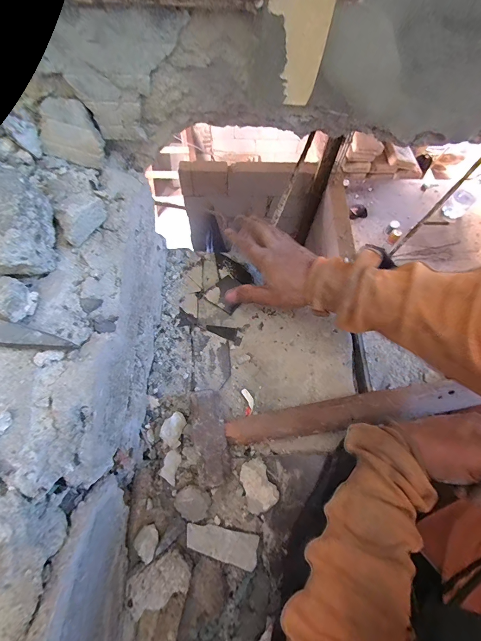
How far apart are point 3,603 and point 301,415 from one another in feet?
0.896

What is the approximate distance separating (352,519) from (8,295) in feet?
1.087

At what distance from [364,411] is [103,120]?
0.400 metres

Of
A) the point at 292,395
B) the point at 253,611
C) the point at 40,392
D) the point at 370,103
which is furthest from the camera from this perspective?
the point at 292,395

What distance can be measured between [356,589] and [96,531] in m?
0.209

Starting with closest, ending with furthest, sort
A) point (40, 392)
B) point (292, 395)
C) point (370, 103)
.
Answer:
point (40, 392)
point (370, 103)
point (292, 395)

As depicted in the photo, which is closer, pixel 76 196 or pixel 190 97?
pixel 76 196

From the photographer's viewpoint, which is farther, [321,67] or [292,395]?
[292,395]

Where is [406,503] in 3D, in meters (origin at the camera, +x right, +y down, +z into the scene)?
(0.148, 0.164, 0.265)

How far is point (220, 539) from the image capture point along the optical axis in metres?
0.300

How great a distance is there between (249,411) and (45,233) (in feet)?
0.923

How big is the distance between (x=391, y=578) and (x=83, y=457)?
262 millimetres

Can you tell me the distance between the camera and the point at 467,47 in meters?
0.215

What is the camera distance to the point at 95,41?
211 mm

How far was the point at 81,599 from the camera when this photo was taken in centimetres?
19.6

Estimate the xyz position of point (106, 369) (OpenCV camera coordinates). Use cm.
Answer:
(-10.3, 3.8, 22.8)

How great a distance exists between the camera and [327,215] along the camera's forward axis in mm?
1801

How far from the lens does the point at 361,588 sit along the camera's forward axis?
0.779ft

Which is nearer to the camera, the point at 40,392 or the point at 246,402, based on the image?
the point at 40,392

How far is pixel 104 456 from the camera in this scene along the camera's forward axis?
227 mm

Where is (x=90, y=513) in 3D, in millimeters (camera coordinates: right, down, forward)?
(-105, 135, 206)

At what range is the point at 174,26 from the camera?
8.11 inches

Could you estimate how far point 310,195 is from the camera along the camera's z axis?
80.36 inches
